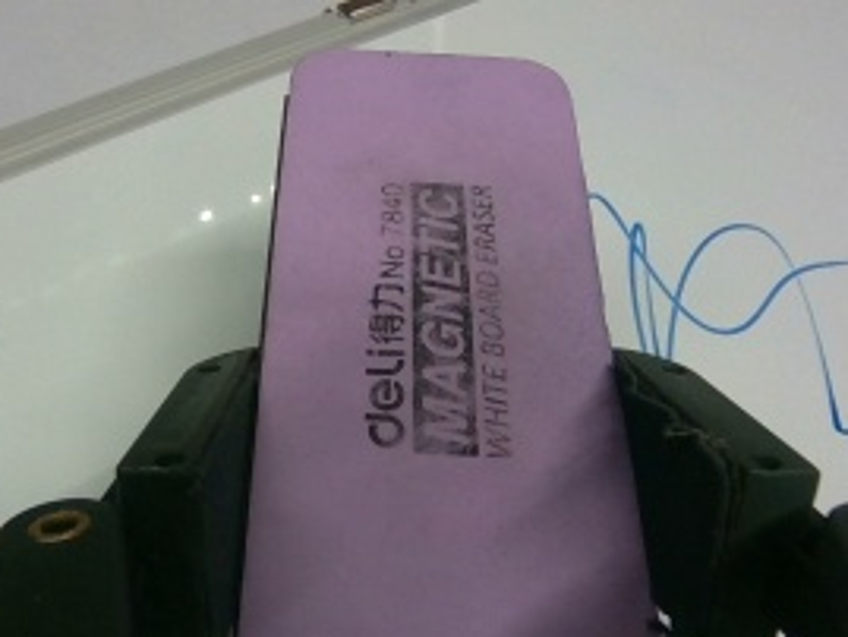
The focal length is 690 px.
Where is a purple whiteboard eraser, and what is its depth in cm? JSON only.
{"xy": [449, 610], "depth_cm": 8.0}
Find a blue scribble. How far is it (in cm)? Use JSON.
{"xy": [650, 285], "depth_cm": 17.6}
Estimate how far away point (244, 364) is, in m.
0.094
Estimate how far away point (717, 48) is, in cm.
23.0
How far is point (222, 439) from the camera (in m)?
0.077
